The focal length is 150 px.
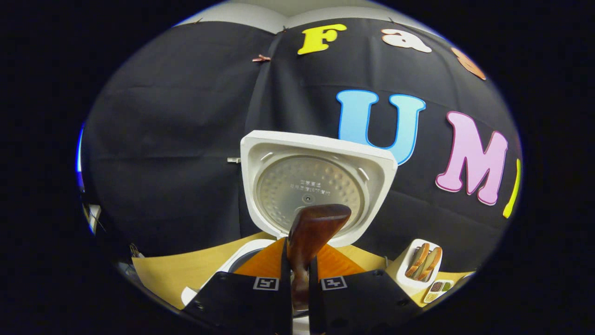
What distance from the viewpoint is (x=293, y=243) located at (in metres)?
0.09

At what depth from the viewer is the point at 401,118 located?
0.40 m

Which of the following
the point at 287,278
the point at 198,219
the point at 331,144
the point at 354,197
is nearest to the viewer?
the point at 287,278

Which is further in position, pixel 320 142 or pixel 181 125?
pixel 181 125

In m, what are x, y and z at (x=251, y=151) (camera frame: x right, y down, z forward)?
(-0.067, -0.033, 0.207)

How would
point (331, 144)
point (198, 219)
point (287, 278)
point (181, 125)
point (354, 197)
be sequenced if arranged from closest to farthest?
point (287, 278) → point (331, 144) → point (354, 197) → point (181, 125) → point (198, 219)

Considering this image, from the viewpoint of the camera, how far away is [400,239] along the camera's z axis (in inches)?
16.92

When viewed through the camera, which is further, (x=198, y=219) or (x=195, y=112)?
(x=198, y=219)

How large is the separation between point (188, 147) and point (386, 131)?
0.86 m

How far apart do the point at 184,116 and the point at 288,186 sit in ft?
2.19

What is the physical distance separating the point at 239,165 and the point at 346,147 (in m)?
0.76

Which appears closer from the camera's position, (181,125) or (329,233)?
(329,233)

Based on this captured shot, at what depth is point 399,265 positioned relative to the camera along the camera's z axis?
0.22 meters

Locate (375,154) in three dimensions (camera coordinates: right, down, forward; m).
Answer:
(0.099, -0.026, 0.170)

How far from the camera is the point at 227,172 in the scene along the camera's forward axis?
77.9cm

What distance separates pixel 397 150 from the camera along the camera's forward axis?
42.3 cm

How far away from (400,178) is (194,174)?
0.92 metres

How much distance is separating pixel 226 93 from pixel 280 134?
26.29 inches

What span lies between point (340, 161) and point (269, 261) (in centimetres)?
15.6

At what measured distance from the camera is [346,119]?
0.52 metres

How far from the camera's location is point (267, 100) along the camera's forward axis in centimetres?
72.3

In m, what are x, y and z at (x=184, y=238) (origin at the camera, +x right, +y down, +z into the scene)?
(-0.717, 0.478, 0.642)

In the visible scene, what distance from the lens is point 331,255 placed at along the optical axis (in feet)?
0.33
